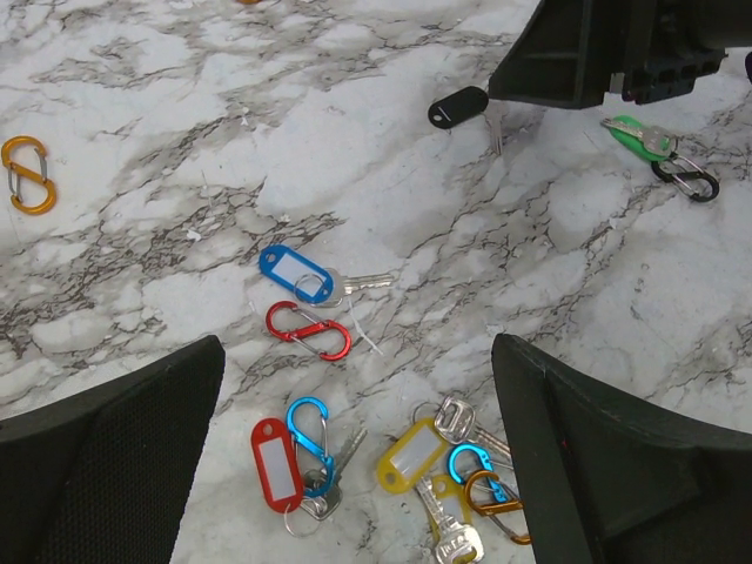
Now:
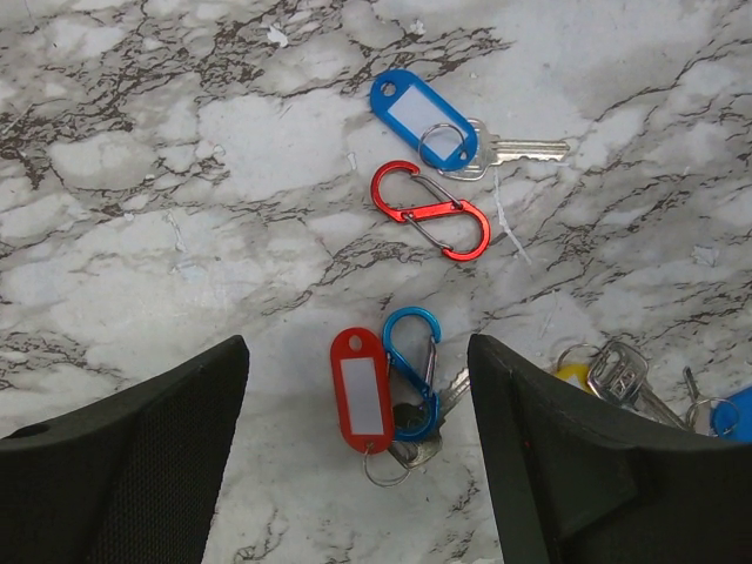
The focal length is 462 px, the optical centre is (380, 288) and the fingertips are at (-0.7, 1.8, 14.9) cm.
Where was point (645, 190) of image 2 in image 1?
[447, 295]
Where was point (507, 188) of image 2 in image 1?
[358, 308]
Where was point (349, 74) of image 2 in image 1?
[244, 251]
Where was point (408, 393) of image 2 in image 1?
[311, 460]
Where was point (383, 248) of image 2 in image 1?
[280, 360]
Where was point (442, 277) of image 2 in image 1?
[324, 374]
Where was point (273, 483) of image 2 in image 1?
[216, 555]
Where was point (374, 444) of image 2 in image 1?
[290, 504]
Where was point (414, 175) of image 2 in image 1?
[294, 309]
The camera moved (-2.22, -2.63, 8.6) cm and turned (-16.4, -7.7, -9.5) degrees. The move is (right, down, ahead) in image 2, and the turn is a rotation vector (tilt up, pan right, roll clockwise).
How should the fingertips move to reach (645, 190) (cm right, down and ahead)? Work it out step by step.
Same point in image 1: (447, 295)
Lens distortion: small
Corrected for the turn = (447, 295) rotated by (16.4, 7.7, 9.5) degrees = (525, 176)
Parallax in x = 525 - 645 = -120 px
Pixels from centre = 525 - 380 = 145 px
Depth = (focal length * move right - pixels from centre * move ahead) / parallax = (462 * (-2.22) - 145 * 8.6) / (-120) = (-1025.64 - 1247) / (-120) = -2272.64 / (-120) = 18.9 cm
Right of the camera = (x - centre x) * depth / focal length = (645 - 380) * 18.9 / 462 = 10.8 cm
Down from the camera = (y - centre y) * depth / focal length = (190 - 288) * 18.9 / 462 = -4.0 cm
From the fingertips = (right, down, depth) - fingertips = (10.8, -4.0, 18.9) - (-0.7, 1.8, 14.9) = (11.5, -5.8, 4.0) cm
Is that point where the fingertips would close? no
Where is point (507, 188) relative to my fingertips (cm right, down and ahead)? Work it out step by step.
Same point in image 1: (358, 308)
Lens distortion: small
Corrected for the turn = (358, 308) rotated by (16.4, 7.7, 9.5) degrees = (429, 175)
Parallax in x = 429 - 507 = -78 px
Pixels from centre = 429 - 380 = 49 px
Depth = (focal length * move right - pixels from centre * move ahead) / parallax = (462 * (-2.22) - 49 * 8.6) / (-78) = (-1025.64 - 421.4) / (-78) = -1447.04 / (-78) = 18.6 cm
Right of the camera = (x - centre x) * depth / focal length = (507 - 380) * 18.6 / 462 = 5.1 cm
Down from the camera = (y - centre y) * depth / focal length = (188 - 288) * 18.6 / 462 = -4.0 cm
From the fingertips = (right, down, depth) - fingertips = (5.1, -4.0, 18.6) - (-0.7, 1.8, 14.9) = (5.8, -5.8, 3.7) cm
Is that point where the fingertips would close? no
